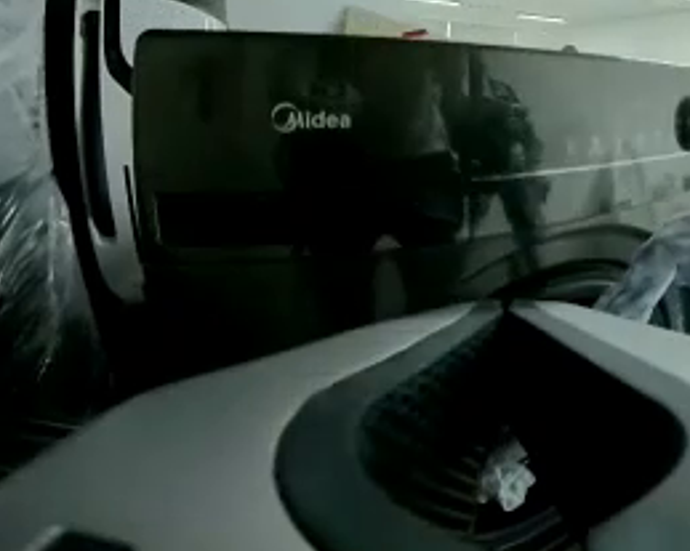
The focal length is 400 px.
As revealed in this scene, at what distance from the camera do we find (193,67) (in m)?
0.217

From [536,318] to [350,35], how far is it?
0.643 ft

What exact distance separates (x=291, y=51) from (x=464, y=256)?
0.175m

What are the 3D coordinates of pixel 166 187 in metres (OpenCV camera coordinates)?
(-0.105, -0.045, 0.242)

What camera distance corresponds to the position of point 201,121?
0.229m

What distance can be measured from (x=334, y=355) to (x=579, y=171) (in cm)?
26.1

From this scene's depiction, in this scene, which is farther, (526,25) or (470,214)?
(526,25)

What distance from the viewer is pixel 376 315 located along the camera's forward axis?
0.285 m

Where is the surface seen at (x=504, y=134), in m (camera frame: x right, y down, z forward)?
(0.105, -0.091, 0.246)

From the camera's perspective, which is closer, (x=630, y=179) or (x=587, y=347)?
(x=587, y=347)

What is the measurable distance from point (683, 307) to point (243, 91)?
500 millimetres

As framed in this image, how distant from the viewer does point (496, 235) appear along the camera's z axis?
275 mm

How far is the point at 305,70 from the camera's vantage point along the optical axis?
220 mm

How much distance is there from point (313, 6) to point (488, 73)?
58.07 inches

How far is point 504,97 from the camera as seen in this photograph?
0.773 ft

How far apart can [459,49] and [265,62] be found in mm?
121

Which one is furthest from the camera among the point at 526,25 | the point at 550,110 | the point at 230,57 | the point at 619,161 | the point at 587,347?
the point at 526,25

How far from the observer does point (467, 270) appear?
0.925 feet

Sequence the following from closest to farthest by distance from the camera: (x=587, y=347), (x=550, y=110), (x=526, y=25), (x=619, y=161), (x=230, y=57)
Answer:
(x=587, y=347), (x=230, y=57), (x=550, y=110), (x=619, y=161), (x=526, y=25)

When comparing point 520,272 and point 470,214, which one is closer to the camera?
point 470,214

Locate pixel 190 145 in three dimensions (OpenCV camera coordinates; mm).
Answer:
(-91, -68, 234)

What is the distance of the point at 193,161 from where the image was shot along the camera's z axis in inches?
9.33

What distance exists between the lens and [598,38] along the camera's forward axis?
16.526 ft
